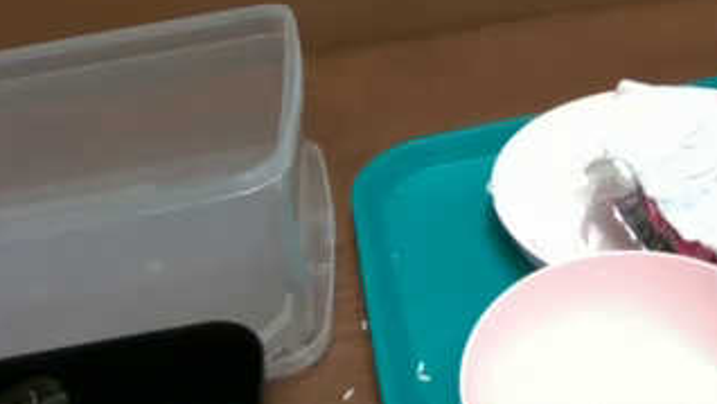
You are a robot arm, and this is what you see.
Say how much deeper the spot at pixel 503,68 sits than the spot at pixel 494,314. Give it in inches. Roughly 10.3 inches
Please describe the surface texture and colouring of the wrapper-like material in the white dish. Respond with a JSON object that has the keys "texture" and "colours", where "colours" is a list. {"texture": "crumpled and shiny", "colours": ["silver", "dark grey", "red"]}
Compute the depth of the red-marked scrap at 661,224 in camera coordinates. Give it in inches. Roughly 11.6 inches
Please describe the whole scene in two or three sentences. A clear plastic container stands on a brown surface at the left, with part of a black object with a rounded corner in front of it. At the right, a teal tray holds a white bowl or dish with crumpled wrapper-like material in it, and a pink bowl is in front of that. A few small white bits are scattered on the tray and the brown surface.
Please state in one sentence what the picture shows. The picture shows a clear plastic container and part of a black object beside a teal tray that holds a white dish and a pink bowl, on a brown surface.
depth of the spot at pixel 291,192
Give it in inches. Roughly 11.3 inches
